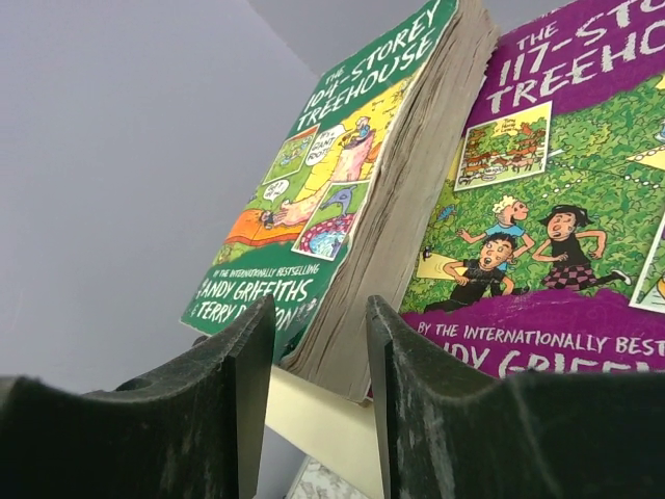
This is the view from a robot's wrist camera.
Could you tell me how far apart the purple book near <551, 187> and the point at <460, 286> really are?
About 4.7 cm.
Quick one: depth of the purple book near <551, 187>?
About 14.3 cm.
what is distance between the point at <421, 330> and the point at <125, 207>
About 49.1 cm.
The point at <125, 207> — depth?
About 52.3 cm.
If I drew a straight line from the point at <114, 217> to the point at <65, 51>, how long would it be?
About 19.9 cm.
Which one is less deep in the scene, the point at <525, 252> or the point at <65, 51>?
The point at <525, 252>.
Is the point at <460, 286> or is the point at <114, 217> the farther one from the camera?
The point at <114, 217>.
